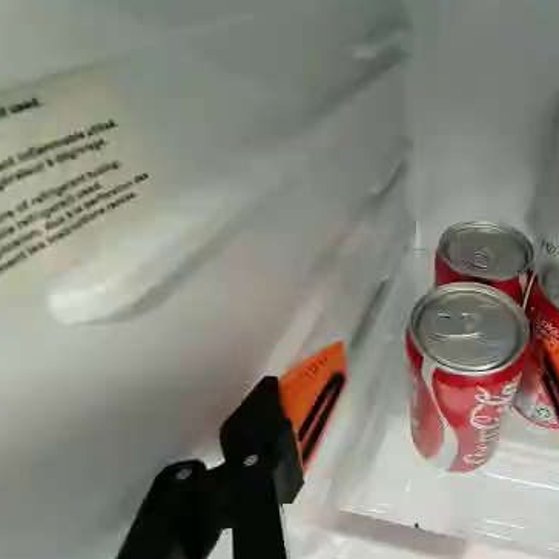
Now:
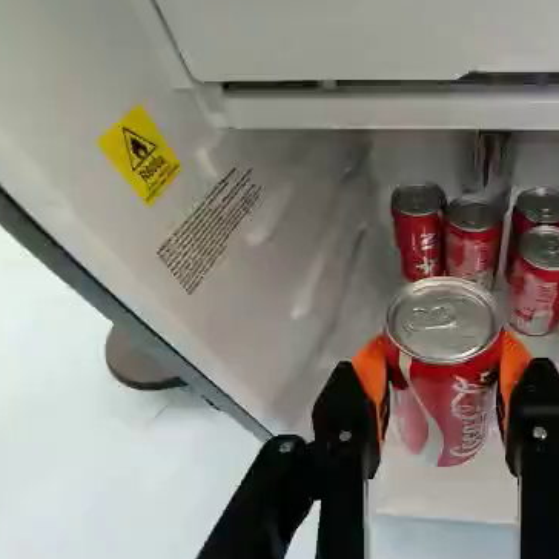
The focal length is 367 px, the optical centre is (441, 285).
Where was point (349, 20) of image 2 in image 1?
out of view
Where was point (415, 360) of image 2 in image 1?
moved
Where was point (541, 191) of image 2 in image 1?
out of view
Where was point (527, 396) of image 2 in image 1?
on the gripper
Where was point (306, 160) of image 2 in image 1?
[296, 153]
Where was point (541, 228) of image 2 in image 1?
out of view
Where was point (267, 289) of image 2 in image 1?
[124, 429]
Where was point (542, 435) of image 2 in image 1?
on the gripper
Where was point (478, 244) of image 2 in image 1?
out of view
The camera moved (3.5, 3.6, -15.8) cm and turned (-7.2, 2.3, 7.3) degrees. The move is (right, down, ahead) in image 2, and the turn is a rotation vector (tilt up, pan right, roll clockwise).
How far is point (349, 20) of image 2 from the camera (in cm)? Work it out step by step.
In image 1: out of view, so can't triangulate
Depth by eye: about 14.6 cm
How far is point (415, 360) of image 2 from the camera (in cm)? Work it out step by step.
In image 1: it moved, so can't triangulate
Depth by eye: about 13.4 cm
